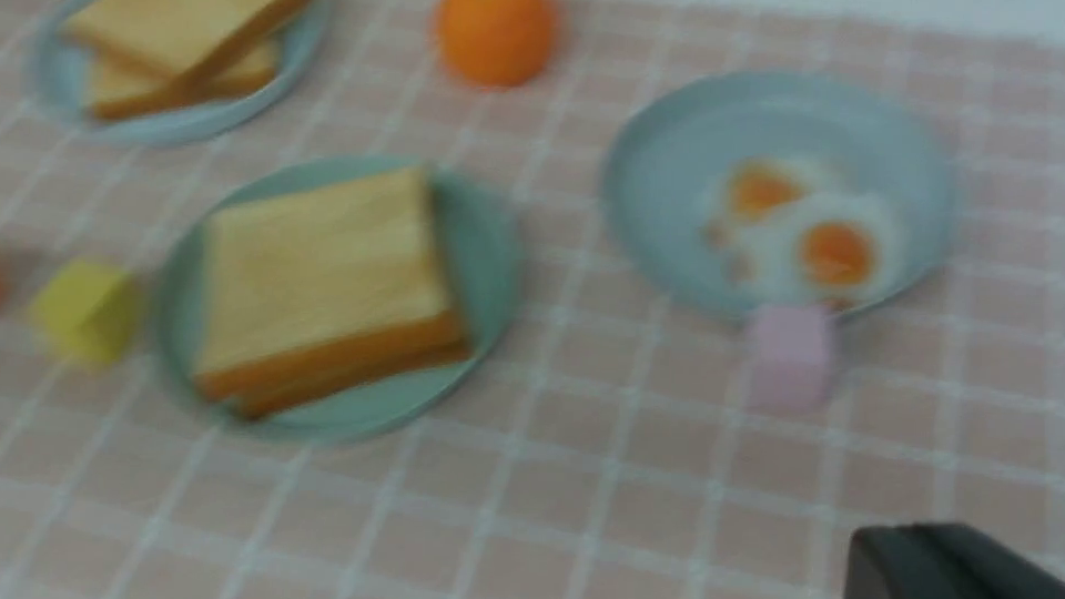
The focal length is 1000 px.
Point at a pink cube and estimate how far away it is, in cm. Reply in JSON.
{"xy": [791, 330], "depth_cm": 45.3}
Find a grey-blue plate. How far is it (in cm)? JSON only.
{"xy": [742, 115], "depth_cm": 59.1}
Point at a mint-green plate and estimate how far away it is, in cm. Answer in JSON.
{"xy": [383, 404], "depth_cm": 48.2}
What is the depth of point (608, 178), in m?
0.552
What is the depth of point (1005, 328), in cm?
49.2
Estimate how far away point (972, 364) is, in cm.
48.1
